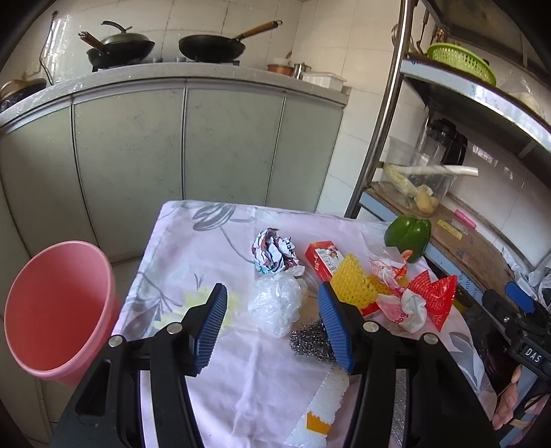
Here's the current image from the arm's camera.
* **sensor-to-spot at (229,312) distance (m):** 0.23
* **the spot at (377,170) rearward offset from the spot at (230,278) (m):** 0.28
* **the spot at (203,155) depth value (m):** 0.71
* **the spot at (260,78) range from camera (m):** 0.62
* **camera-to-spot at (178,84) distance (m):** 0.50
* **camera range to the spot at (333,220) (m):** 0.40
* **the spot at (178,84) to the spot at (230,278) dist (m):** 0.63
